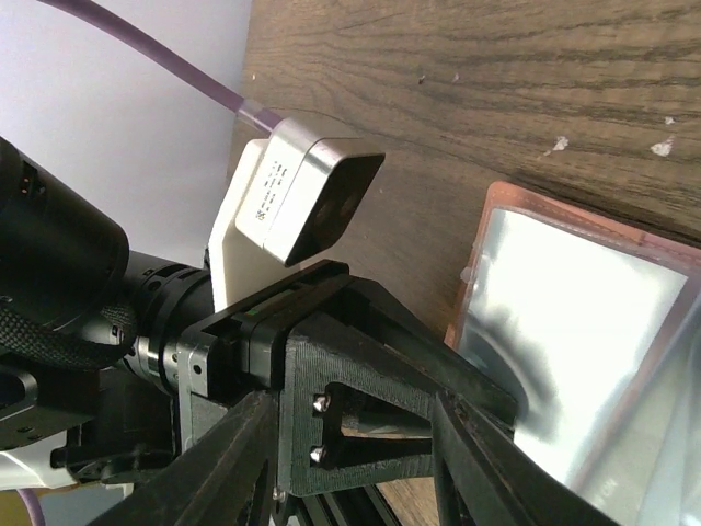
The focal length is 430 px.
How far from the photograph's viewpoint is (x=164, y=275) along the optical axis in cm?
18.7

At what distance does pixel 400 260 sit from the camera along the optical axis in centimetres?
22.9

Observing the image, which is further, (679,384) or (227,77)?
(227,77)

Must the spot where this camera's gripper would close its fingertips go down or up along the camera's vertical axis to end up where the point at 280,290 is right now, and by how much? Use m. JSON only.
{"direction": "up", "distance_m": 0.024}

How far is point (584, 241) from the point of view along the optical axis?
135mm

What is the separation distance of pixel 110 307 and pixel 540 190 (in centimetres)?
17.4

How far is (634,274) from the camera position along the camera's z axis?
0.389ft

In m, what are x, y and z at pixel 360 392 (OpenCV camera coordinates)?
(0.005, 0.052, 0.172)

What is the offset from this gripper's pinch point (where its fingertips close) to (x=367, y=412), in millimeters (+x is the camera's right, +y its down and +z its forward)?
(6, 26, 76)

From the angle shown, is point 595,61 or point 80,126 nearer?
point 595,61

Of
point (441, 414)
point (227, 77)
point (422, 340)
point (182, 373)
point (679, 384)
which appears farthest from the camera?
point (227, 77)

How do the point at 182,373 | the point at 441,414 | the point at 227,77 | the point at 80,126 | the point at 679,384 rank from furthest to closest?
the point at 227,77 → the point at 80,126 → the point at 182,373 → the point at 679,384 → the point at 441,414

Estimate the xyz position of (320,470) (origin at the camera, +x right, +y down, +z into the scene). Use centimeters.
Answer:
(-1.0, 7.2, 14.8)

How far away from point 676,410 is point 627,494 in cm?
2.9

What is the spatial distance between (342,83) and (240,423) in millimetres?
264

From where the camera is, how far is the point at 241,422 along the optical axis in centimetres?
7.6

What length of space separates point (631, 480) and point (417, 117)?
17.5 centimetres

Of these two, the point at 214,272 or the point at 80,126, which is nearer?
the point at 214,272

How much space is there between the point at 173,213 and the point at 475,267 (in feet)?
1.685

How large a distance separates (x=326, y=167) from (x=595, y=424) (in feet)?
0.360

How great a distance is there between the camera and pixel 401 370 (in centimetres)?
14.0

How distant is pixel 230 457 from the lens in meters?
0.065

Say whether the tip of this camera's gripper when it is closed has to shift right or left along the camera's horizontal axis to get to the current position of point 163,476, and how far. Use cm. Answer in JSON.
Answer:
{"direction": "left", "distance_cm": 2.7}

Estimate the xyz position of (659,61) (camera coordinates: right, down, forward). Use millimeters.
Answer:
(92, -59, 125)

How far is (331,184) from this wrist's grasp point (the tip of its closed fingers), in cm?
6.4

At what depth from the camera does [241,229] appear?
0.445ft

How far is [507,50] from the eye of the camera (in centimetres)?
17.2
